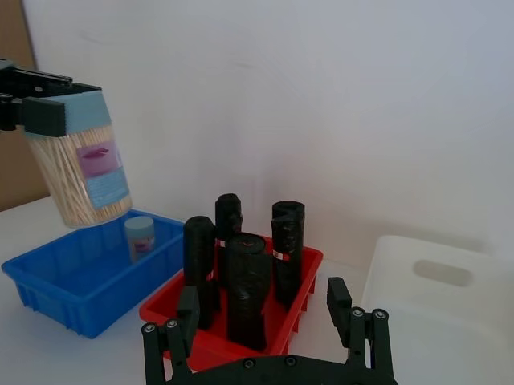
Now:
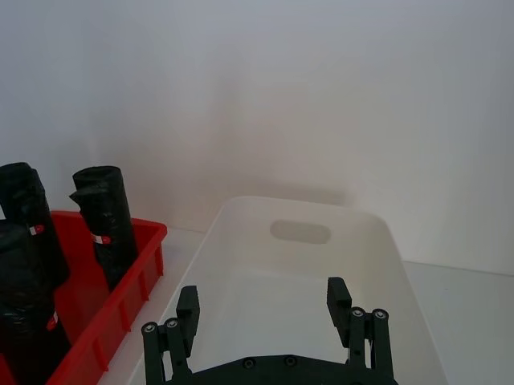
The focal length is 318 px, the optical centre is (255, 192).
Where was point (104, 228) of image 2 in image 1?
[286, 248]
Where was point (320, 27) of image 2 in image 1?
[474, 103]
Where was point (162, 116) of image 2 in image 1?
[321, 165]
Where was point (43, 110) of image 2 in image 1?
[227, 154]
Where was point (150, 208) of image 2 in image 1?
hidden
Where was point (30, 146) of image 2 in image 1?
[210, 179]
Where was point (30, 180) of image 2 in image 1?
[238, 207]
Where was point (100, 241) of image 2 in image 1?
[281, 257]
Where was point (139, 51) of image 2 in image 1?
[312, 116]
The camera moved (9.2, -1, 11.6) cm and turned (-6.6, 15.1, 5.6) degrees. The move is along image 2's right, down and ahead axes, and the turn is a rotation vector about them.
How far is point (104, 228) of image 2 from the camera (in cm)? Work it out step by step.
In image 1: (286, 248)
Lens distortion: small
With the camera's turn undone = (286, 248) rotated by (6.6, -15.1, -5.6) degrees = (205, 212)
Shift in x = 205 - 104 = 101 px
Pixels from centre = 205 - 255 = -50 px
Depth = (focal length × move right - pixels from centre × move ahead) / shift = (318 × 9.2 - (-50) × 11.6) / 101 = (2925.6 - (-580)) / 101 = 3505.6 / 101 = 34.7 cm
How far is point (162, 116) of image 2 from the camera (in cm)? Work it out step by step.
In image 1: (321, 165)
Lens distortion: small
With the camera's turn undone = (321, 165) rotated by (6.6, -15.1, -5.6) degrees = (232, 126)
Shift in x = 232 - 162 = 70 px
Pixels from centre = 232 - 255 = -23 px
Depth = (focal length × move right - pixels from centre × move ahead) / shift = (318 × 9.2 - (-23) × 11.6) / 70 = (2925.6 - (-266.8)) / 70 = 3192.4 / 70 = 45.6 cm
